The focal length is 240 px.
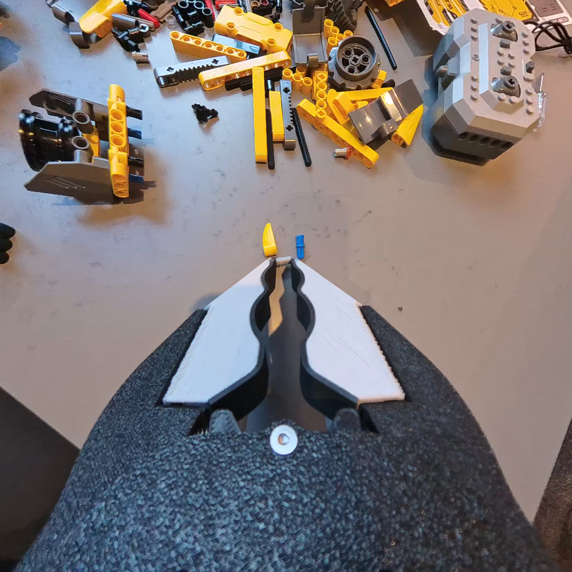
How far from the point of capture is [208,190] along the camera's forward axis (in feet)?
0.531

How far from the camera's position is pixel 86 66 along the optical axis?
170 mm

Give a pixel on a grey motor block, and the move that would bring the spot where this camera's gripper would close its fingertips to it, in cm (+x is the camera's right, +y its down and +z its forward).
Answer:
[483,90], offset (13.1, -11.6, 0.7)

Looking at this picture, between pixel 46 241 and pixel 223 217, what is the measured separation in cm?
10.5

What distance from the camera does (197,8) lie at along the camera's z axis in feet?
0.592

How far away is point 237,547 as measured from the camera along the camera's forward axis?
0.038 metres

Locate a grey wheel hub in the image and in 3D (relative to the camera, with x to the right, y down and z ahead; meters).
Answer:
[354, 61], at (0.052, -0.171, 0.182)

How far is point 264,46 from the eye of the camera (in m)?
0.184

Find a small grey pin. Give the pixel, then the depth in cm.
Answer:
[282, 260], 15.5 cm

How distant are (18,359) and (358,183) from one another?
0.770 ft

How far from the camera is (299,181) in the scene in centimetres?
17.1

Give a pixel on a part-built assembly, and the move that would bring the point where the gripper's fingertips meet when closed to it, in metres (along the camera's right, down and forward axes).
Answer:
(83,142), offset (-0.109, -0.064, -0.023)

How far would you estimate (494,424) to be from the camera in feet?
0.501

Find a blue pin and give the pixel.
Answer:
(299, 246)

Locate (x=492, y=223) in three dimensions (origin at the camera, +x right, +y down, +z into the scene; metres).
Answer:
(0.156, -0.047, 0.182)

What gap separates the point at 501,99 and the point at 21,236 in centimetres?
31.1

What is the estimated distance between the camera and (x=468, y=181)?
0.613 feet

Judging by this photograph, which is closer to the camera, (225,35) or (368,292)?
(368,292)

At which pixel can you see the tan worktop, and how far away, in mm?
(433, 263), 170 mm

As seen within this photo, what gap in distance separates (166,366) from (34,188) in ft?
0.455

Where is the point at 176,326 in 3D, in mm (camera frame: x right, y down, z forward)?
(-66, 24, 144)

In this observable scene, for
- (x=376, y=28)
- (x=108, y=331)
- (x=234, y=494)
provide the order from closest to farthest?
(x=234, y=494) → (x=108, y=331) → (x=376, y=28)

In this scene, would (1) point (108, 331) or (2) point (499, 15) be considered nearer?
(1) point (108, 331)
